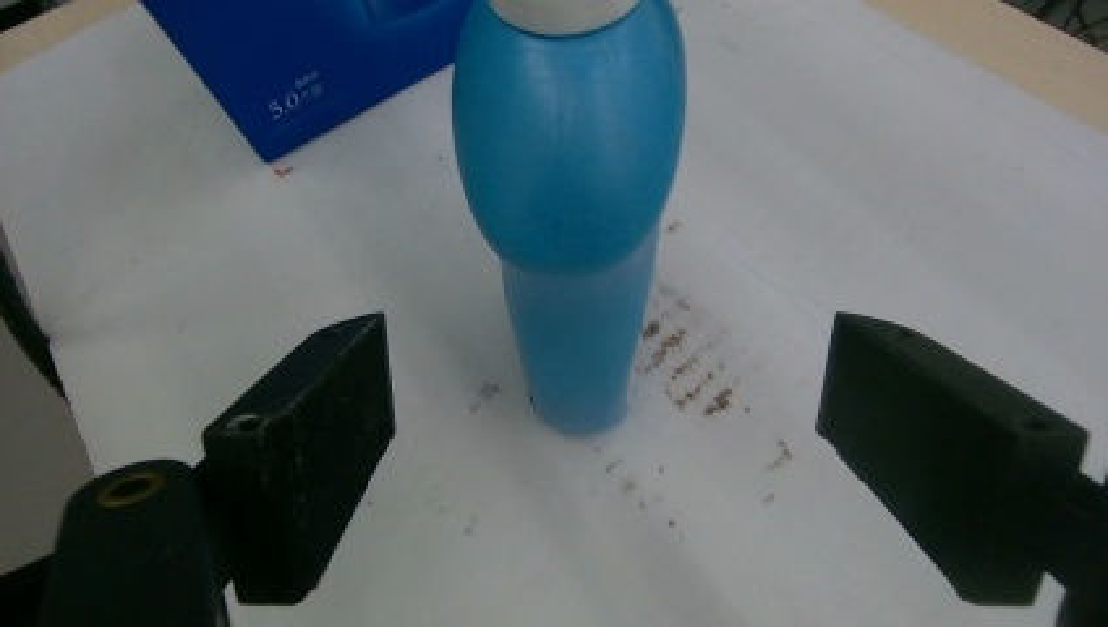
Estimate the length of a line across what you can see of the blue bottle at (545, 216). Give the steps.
Real size: about 4.1 cm
Edge pixels: (474, 216), (659, 216)
Size in the image = 659 - 474 = 185 px
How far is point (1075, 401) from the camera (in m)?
0.238
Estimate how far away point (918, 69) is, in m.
0.332
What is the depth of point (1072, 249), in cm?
27.1
